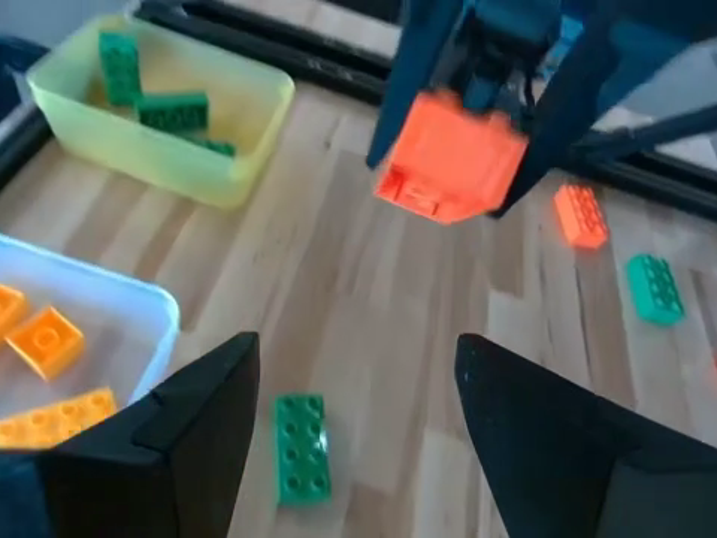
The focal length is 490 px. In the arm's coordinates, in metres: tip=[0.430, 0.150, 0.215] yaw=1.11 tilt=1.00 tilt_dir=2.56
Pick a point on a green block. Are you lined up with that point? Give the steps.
Green block: pixel (305, 487)
Where the gripper would land, going straight down: (270, 527)
Gap right in the picture ≈ 0.017 m
Gap up in the picture ≈ 0.020 m
Picture right, in the arm's axes = (cos(yaw), sin(yaw)) = (cos(1.11), sin(1.11)) = (0.445, 0.896)
Picture up, in the arm's axes = (-sin(yaw), cos(yaw)) = (-0.896, 0.445)
Move = gap right × picture right + gap up × picture up = 0.017 × (0.445, 0.896) + 0.020 × (-0.896, 0.445) = (-0.010, 0.024) m
Goal = tip + move = (0.430, 0.150) + (-0.010, 0.024) = (0.420, 0.174) m
Length of the move = √((-0.010)² + 0.024²) = 0.026 m
Lined up (within 0.02 m)? 0.026 ≥ 0.02, so no
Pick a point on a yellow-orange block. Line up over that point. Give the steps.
Yellow-orange block: pixel (45, 341)
Where the gripper would land, going straight down: (270, 527)
Gap right in the picture ≈ -0.151 m
Gap up in the picture ≈ 0.097 m
Picture right, in the arm's axes = (cos(yaw), sin(yaw)) = (cos(1.11), sin(1.11)) = (0.445, 0.896)
Picture up, in the arm's axes = (-sin(yaw), cos(yaw)) = (-0.896, 0.445)
Move = gap right × picture right + gap up × picture up = -0.151 × (0.445, 0.896) + 0.097 × (-0.896, 0.445) = (-0.154, -0.092) m
Goal = tip + move = (0.430, 0.150) + (-0.154, -0.092) = (0.276, 0.058) m
Length of the move = √((-0.154)² + (-0.092)²) = 0.179 m
Lined up to begin with (within 0.02 m)? 0.179 ≥ 0.02, so no
